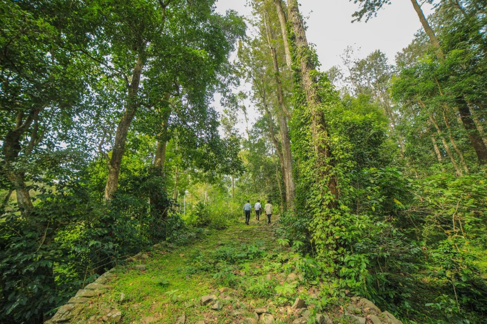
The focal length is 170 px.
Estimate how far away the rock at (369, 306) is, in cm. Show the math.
Endpoints: (361, 298), (377, 313)
Actual size ≈ 39.9 cm
Apparent size = √((377 - 361)² + (313 - 298)²) = 22 px
Depth = focal length × actual size / apparent size = 170 × 39.9 / 22 = 308.3 cm
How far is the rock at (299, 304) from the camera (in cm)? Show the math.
Endpoints: (291, 306), (305, 306)
Actual size ≈ 24.8 cm
Apparent size = 305 - 291 = 14 px
Depth = focal length × actual size / apparent size = 170 × 24.8 / 14 = 301.1 cm
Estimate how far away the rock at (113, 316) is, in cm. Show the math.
Endpoints: (101, 316), (121, 316)
Actual size ≈ 34.3 cm
Apparent size = 121 - 101 = 20 px
Depth = focal length × actual size / apparent size = 170 × 34.3 / 20 = 291.5 cm
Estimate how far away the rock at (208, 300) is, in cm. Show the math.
Endpoints: (200, 302), (216, 296)
Actual size ≈ 32.1 cm
Apparent size = √((216 - 200)² + (302 - 296)²) = 17 px
Depth = focal length × actual size / apparent size = 170 × 32.1 / 17 = 321.0 cm
